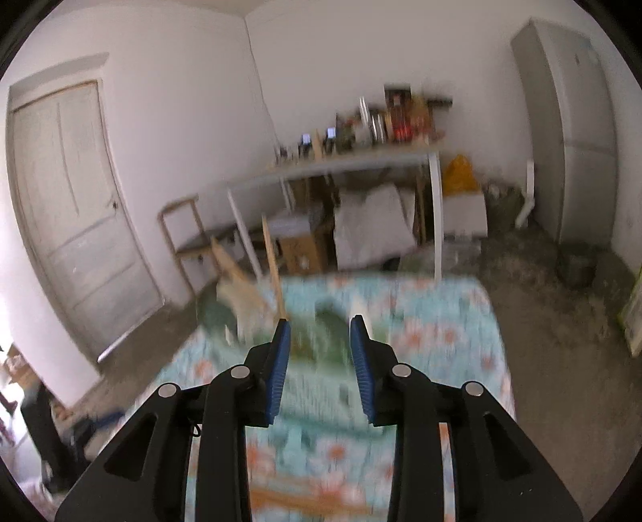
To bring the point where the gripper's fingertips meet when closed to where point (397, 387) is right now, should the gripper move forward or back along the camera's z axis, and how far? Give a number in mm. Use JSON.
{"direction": "back", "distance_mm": 59}

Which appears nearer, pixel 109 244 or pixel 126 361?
pixel 126 361

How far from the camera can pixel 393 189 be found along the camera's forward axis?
1.470 metres

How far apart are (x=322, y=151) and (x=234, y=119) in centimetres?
127.0

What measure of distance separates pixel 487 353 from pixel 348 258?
1327mm

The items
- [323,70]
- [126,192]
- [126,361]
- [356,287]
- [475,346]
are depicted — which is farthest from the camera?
[323,70]

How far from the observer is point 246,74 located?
6.436 feet

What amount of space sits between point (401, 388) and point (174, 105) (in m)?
2.244

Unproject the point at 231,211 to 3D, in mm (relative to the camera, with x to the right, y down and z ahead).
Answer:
(-754, -468, 2031)

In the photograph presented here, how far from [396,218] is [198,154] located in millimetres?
1615

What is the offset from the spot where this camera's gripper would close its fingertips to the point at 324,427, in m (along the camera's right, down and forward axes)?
(0.006, 0.158, 0.123)

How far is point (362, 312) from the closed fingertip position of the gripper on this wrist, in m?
0.291

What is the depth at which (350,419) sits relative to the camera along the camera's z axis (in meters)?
0.227

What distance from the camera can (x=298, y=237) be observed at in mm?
1472

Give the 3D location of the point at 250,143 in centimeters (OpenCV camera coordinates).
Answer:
(-67.0, -120.3, 215.7)

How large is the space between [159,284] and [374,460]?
1946 millimetres

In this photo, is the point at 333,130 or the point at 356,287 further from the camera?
the point at 333,130

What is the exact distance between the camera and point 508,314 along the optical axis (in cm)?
88.9

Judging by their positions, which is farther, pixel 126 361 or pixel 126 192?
pixel 126 192

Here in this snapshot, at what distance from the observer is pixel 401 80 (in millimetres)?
1553

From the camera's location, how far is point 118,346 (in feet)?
4.281

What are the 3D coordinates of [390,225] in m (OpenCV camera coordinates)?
(0.455, -0.251, 1.505)

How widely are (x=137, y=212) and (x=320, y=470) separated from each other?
1.830 meters

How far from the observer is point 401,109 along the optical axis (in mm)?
1130

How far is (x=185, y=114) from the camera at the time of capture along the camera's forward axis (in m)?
1.537

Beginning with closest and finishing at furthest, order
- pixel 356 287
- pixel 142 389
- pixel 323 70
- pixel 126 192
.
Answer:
pixel 356 287 → pixel 142 389 → pixel 126 192 → pixel 323 70

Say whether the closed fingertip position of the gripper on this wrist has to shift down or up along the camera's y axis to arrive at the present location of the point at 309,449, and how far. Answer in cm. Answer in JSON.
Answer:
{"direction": "down", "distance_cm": 18.0}
